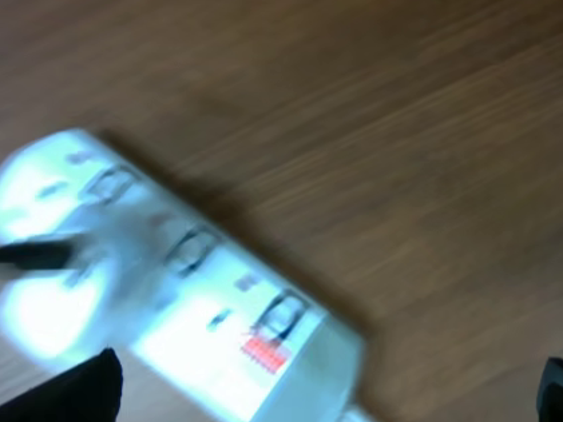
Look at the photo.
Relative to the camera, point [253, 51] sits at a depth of 24.1 centimetres.
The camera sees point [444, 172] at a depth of 21.4 centimetres.
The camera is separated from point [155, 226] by 21.7 centimetres.
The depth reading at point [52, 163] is 23.2 centimetres.
